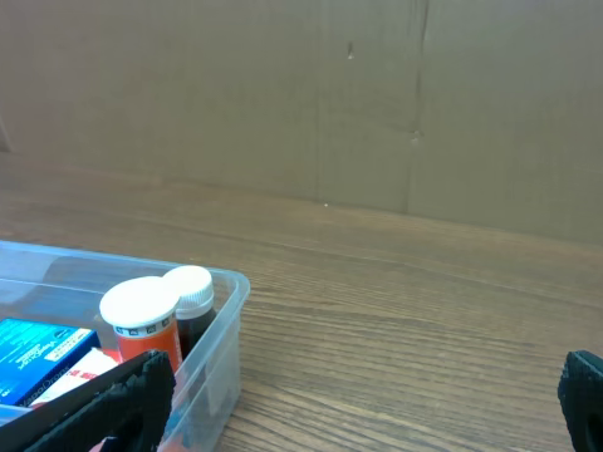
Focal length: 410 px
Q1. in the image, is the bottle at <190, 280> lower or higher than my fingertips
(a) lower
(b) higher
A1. b

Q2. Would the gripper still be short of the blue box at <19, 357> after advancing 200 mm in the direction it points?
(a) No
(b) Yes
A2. a

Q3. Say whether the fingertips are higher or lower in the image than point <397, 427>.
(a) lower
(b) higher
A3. b

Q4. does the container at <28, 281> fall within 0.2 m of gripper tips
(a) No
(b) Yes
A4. a

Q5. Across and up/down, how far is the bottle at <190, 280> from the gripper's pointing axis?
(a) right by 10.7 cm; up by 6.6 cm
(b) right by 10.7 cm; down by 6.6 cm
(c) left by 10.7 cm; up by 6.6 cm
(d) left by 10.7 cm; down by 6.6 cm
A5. d

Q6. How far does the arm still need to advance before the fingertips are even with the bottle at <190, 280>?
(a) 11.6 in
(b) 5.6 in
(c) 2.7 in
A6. b

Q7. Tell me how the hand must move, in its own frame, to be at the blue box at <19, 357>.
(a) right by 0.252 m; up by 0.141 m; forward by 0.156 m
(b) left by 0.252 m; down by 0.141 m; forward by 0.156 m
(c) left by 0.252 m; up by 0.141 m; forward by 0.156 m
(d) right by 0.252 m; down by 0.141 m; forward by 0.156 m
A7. b

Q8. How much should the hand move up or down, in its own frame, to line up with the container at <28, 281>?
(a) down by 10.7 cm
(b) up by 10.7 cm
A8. a

